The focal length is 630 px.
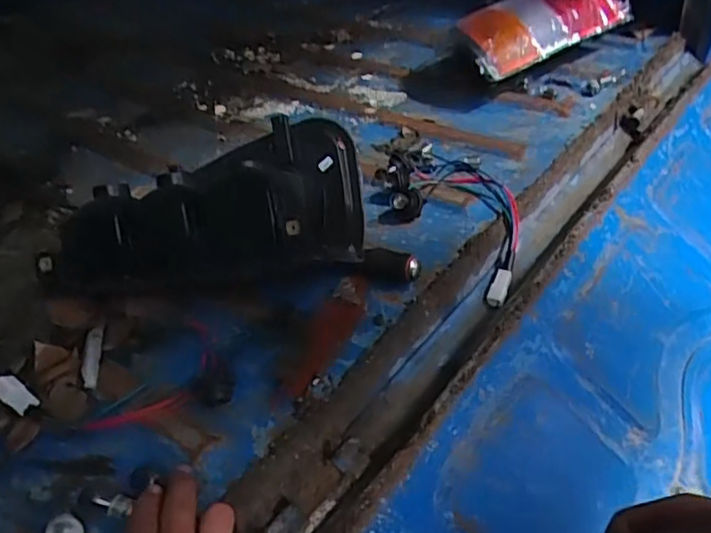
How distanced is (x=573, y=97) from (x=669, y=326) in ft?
1.18

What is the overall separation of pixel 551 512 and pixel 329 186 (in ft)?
1.22

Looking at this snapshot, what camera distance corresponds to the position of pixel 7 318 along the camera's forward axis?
62.7cm

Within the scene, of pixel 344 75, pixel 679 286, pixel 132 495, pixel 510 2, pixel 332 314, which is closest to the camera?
pixel 132 495

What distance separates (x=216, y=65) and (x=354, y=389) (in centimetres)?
80.7

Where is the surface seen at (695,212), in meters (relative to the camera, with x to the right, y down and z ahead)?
(0.417, -0.067, 0.748)

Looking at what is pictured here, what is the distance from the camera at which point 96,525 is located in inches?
18.07

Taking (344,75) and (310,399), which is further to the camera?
(344,75)

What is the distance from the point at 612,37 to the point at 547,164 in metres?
0.32

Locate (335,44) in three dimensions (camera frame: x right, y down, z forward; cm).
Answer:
(-3.7, -41.8, 118.7)

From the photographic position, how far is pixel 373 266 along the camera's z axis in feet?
1.99

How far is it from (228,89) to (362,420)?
2.320 ft

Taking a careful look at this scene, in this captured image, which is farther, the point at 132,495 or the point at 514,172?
the point at 514,172

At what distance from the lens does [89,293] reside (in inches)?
24.37

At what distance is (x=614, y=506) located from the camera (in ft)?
1.71

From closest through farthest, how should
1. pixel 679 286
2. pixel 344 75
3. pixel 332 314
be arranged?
pixel 332 314 < pixel 679 286 < pixel 344 75

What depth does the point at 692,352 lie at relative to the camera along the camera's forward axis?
24.97 inches

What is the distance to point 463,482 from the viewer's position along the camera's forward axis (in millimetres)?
487

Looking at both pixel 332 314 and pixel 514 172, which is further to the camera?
pixel 514 172

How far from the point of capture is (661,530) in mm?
369

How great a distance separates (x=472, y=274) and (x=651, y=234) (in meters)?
0.23

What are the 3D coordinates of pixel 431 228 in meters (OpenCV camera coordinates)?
(0.083, -0.042, 0.683)

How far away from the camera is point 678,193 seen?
29.39 inches
